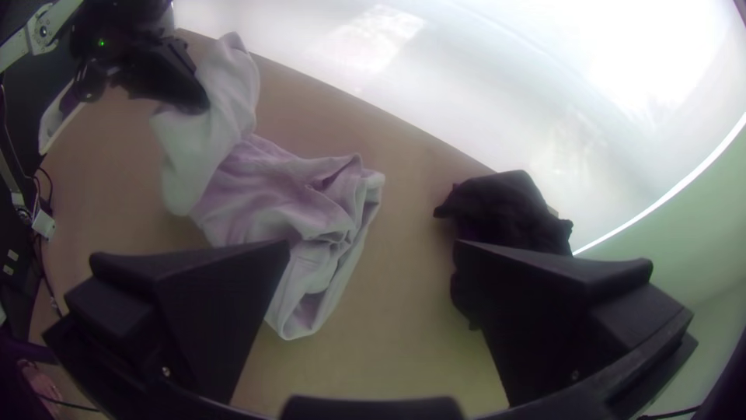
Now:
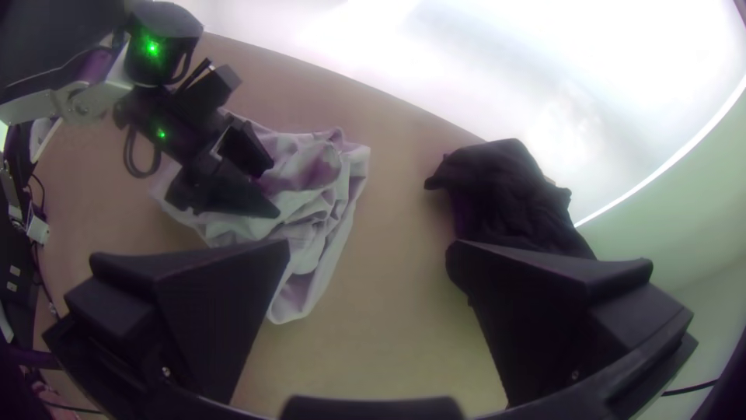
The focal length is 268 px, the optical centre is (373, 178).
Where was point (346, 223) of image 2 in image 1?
[358, 247]
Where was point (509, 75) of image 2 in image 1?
[519, 106]
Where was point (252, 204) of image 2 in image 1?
moved
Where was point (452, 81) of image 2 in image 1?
[464, 110]
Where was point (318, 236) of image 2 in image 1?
[331, 259]
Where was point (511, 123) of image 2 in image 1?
[517, 151]
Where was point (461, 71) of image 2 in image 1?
[473, 101]
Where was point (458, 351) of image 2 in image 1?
[458, 372]
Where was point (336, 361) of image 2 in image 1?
[342, 377]
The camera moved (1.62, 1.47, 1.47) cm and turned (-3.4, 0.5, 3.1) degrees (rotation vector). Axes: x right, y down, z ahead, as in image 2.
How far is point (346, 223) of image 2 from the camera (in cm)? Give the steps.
In image 1: (358, 247)
Lens distortion: small
With the camera's turn undone = (358, 247) rotated by (3.4, -0.5, -3.1) degrees = (359, 231)
Shift in x = 359 − 346 = 13 px
Pixels from centre = 359 − 373 = -14 px
Depth = (focal length × move right − pixels from centre × move ahead) ÷ shift = (268 × 1.62 − (-14) × 1.47) ÷ 13 = (434.16 − (-20.58)) ÷ 13 = 454.74 ÷ 13 = 35.0 cm
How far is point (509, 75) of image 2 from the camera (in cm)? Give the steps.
In image 1: (519, 106)
Lens distortion: too large to triangulate
Estimated depth ≈ 45.4 cm
